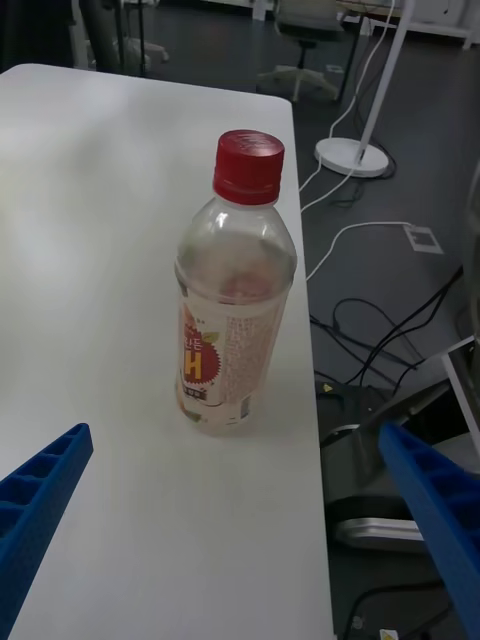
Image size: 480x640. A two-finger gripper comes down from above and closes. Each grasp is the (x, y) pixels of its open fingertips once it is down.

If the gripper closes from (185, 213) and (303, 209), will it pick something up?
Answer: Yes

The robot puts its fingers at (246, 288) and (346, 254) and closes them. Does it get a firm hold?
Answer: No

